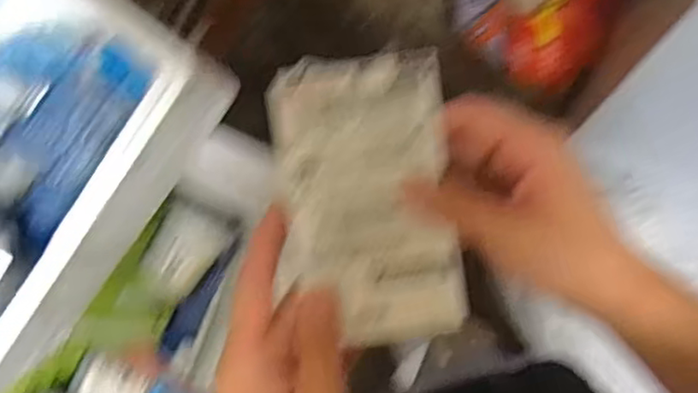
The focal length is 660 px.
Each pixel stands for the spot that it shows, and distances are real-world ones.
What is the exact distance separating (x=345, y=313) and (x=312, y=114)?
9.8 cm

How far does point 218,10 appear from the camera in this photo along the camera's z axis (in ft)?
4.990

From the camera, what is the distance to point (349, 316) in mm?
320

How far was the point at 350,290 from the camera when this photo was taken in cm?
32.2

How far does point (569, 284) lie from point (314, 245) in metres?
0.120

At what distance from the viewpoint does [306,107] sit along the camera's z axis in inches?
12.45

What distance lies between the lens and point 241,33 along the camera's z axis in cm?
155.5

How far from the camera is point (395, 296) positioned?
32.4cm

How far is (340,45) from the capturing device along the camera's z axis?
5.212 feet

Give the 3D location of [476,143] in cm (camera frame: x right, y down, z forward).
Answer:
(6.1, -2.5, 31.5)

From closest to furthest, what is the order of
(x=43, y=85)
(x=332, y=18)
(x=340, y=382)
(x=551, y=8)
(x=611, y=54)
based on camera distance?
(x=340, y=382)
(x=43, y=85)
(x=551, y=8)
(x=611, y=54)
(x=332, y=18)

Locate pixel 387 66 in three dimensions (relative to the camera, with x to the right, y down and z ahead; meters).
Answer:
(0.019, -0.063, 0.318)

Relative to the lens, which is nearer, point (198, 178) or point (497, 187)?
point (497, 187)

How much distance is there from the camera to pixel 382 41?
1.559 metres

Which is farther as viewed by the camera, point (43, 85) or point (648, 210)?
point (648, 210)

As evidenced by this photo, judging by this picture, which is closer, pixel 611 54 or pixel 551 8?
pixel 551 8

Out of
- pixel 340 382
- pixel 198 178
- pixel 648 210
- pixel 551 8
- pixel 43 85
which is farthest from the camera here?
pixel 551 8

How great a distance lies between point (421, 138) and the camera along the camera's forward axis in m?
0.321

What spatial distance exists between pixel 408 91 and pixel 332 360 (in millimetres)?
133

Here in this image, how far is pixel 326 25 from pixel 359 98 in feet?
4.282

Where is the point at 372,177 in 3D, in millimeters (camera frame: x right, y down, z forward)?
(11, -9, 322)

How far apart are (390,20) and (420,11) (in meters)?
0.081

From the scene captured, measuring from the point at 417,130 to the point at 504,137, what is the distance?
41mm
